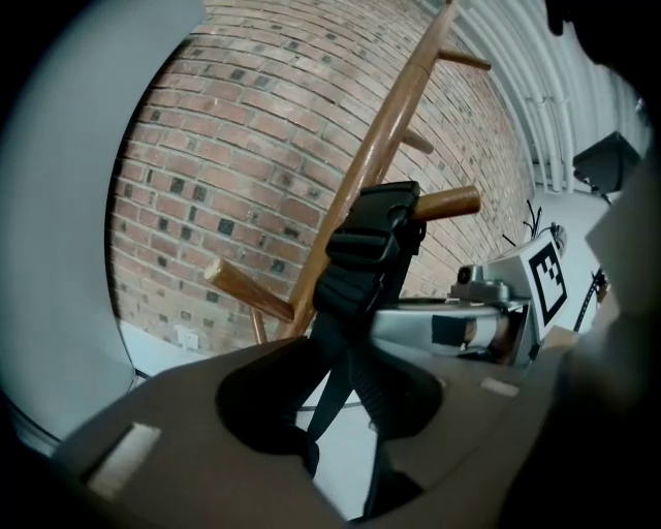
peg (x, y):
<447, 200>
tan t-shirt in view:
NO
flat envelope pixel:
Not in this picture
